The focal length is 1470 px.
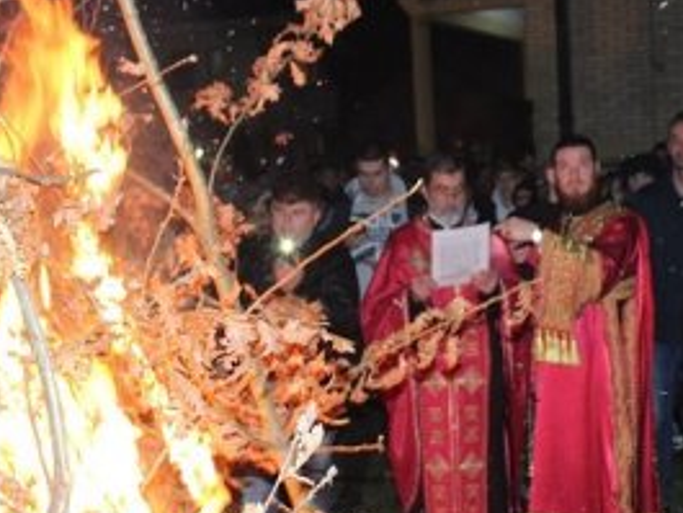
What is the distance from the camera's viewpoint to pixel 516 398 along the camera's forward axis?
735 cm

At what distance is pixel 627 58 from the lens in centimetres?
1867

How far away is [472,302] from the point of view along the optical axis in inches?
276

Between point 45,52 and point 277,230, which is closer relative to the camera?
point 45,52

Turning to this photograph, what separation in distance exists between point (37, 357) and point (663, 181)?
613 cm

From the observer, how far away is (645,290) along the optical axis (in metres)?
7.00

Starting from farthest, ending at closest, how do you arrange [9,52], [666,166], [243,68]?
[243,68], [666,166], [9,52]

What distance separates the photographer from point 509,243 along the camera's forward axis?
24.1 ft

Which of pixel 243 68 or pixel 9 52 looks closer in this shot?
pixel 9 52

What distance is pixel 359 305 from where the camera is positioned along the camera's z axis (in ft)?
23.9

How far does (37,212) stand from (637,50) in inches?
624

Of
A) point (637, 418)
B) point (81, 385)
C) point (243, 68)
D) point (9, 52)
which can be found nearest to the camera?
point (81, 385)

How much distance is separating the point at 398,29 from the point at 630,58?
1607cm

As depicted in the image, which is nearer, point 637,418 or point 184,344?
point 184,344

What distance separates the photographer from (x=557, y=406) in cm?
697

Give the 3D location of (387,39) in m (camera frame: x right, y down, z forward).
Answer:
(1.05, -4.96, 34.04)

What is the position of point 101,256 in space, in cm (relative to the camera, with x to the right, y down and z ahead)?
(-67, 0, 409)

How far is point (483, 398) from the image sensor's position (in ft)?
23.2

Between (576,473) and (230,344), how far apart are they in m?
3.67

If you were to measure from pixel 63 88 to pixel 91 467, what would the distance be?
3.64ft

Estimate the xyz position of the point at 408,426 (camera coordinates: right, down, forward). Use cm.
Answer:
(32, 82, 709)

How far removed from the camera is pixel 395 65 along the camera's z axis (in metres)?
33.9

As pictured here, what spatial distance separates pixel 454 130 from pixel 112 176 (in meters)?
25.4
